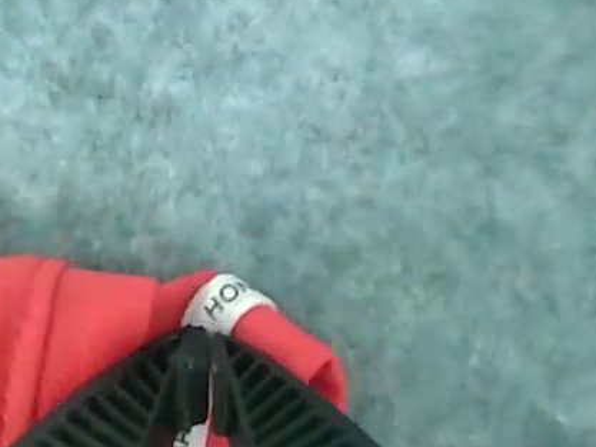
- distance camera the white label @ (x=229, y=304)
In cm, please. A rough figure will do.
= 12
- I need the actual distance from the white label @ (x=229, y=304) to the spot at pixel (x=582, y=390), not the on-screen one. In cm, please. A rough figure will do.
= 8
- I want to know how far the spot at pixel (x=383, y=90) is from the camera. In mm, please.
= 125
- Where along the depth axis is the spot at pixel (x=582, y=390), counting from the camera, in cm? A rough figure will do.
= 14
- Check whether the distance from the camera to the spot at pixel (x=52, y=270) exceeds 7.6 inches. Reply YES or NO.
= NO
